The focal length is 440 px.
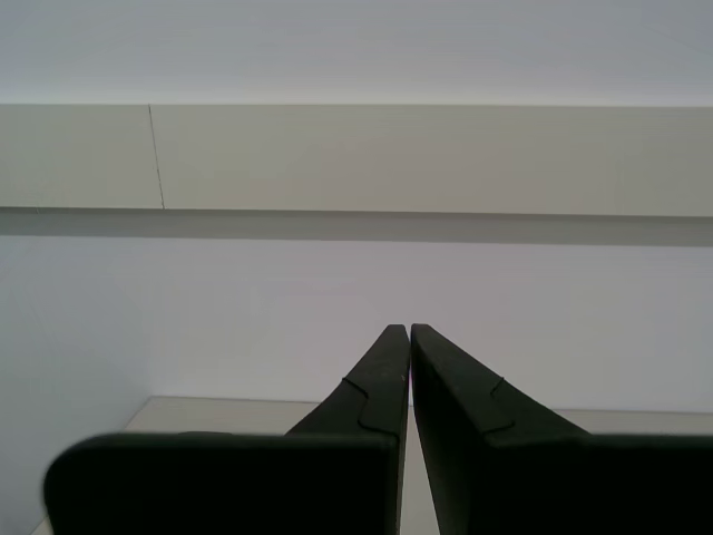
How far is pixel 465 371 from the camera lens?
77mm

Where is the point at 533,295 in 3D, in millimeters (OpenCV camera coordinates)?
(212, 32, 554)

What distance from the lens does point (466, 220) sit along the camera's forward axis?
529mm

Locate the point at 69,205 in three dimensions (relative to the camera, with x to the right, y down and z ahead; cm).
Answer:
(-33.8, -7.4, 49.5)

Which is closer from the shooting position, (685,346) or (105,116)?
(105,116)

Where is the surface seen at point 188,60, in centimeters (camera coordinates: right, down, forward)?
(-18.9, -22.5, 46.6)

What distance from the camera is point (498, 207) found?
0.481 metres

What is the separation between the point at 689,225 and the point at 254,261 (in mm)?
533

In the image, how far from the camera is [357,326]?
573 millimetres

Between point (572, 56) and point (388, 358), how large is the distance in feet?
1.612

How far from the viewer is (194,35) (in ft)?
1.503

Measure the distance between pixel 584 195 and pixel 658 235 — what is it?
13.6cm

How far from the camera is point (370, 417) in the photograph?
61mm

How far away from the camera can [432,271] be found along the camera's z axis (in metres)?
0.549

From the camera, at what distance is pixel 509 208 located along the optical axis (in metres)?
0.481

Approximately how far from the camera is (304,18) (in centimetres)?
45.1

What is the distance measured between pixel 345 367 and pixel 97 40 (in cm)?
47.4

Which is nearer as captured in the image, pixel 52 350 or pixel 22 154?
pixel 22 154

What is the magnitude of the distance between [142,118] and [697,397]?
78.0 cm

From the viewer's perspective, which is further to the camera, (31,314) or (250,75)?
(31,314)

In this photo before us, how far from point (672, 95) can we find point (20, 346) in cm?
86.5
